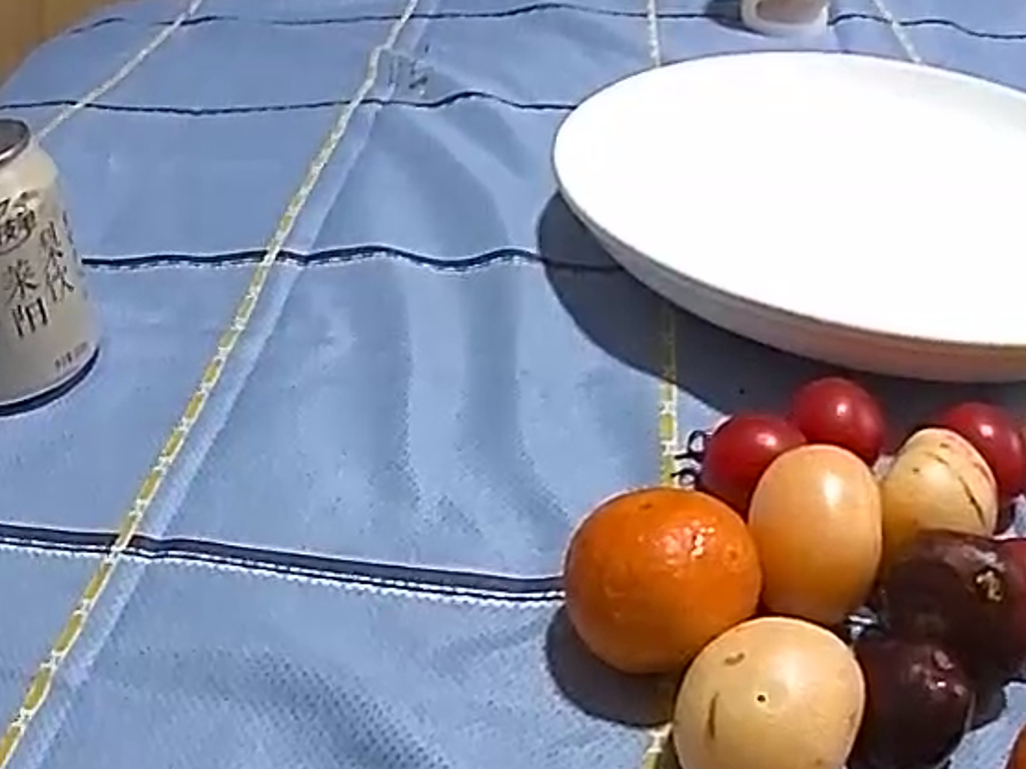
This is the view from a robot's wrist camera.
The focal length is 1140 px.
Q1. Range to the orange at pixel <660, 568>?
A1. 24.7 centimeters

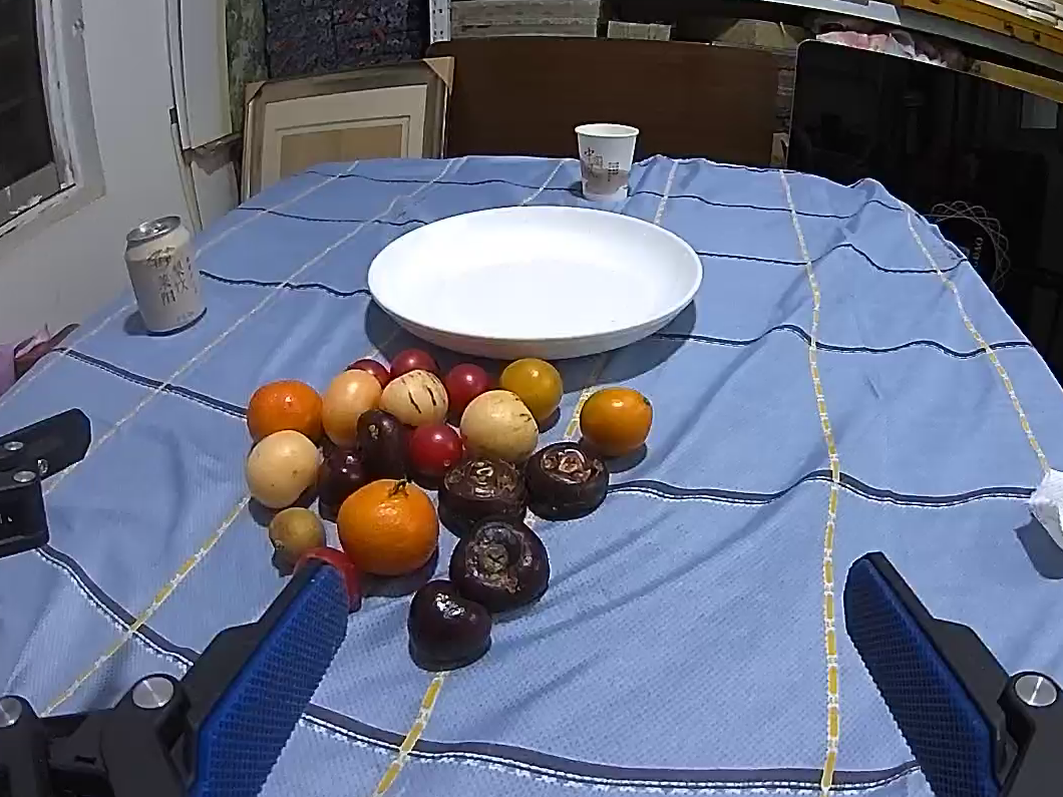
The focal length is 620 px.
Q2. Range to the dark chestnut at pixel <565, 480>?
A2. 29.8 centimeters

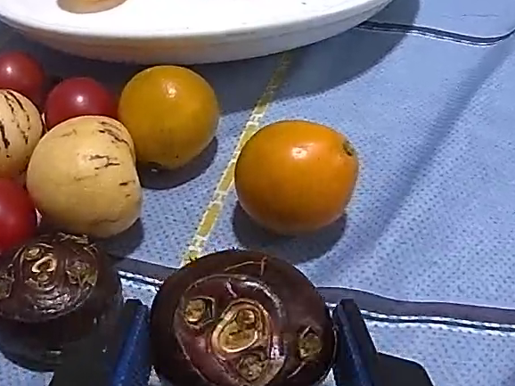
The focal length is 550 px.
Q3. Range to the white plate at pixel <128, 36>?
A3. 20.3 centimeters

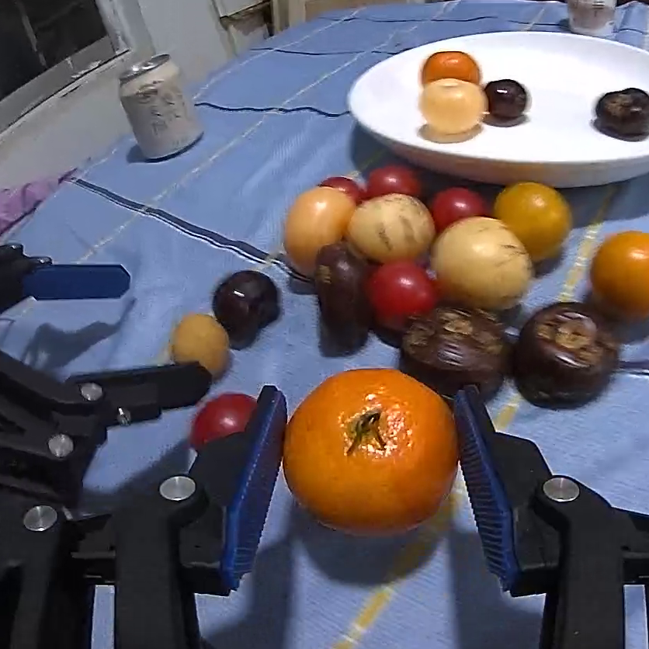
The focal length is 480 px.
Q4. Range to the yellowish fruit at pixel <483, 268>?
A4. 18.3 centimeters

